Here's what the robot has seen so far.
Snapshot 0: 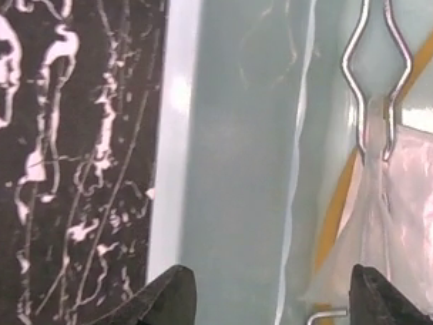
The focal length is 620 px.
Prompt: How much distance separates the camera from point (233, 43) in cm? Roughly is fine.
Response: around 21 centimeters

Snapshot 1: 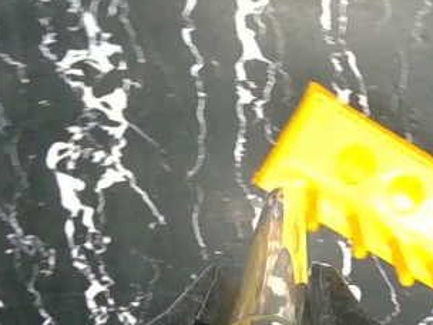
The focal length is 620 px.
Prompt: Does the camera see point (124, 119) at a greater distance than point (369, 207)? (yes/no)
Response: yes

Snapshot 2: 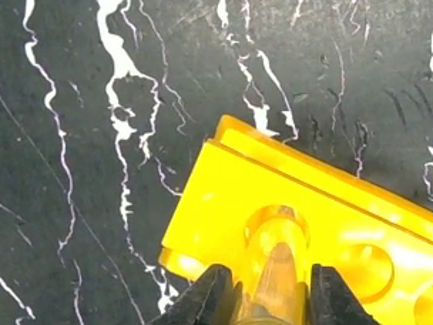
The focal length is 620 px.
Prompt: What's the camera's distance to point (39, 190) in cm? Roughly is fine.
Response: around 31 centimeters

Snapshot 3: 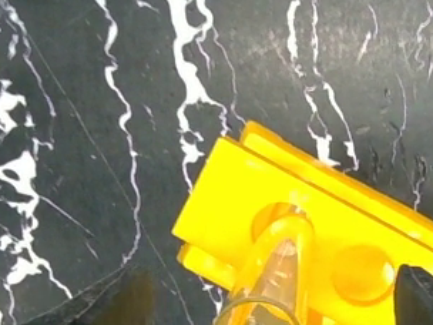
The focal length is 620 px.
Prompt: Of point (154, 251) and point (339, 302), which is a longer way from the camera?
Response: point (154, 251)

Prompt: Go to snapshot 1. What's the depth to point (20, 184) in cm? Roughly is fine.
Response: around 45 centimeters

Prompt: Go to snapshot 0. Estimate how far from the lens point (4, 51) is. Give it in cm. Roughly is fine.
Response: around 40 centimeters

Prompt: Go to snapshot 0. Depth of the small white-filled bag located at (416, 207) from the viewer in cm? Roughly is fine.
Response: around 30 centimeters

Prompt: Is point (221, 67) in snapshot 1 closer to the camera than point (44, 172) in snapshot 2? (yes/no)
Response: no

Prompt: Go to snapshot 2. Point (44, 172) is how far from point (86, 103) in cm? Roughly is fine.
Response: around 4 centimeters

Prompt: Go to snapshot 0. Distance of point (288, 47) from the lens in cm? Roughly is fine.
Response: around 26 centimeters

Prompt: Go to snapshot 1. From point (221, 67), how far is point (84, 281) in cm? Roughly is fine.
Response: around 18 centimeters

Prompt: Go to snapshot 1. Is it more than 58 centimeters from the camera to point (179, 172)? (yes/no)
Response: no

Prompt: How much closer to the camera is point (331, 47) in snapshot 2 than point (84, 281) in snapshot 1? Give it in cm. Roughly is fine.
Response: 18 centimeters

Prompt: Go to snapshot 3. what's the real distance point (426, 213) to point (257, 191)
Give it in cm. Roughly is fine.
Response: around 12 centimeters

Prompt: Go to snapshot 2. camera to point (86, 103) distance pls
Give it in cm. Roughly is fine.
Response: around 30 centimeters

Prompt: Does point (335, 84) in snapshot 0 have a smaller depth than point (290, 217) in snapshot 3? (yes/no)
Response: no

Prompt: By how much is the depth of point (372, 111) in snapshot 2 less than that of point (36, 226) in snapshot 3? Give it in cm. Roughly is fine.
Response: 4 centimeters

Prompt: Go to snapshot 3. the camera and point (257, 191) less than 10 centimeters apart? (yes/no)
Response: no

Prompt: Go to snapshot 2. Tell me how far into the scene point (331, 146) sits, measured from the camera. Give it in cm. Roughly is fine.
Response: around 29 centimeters

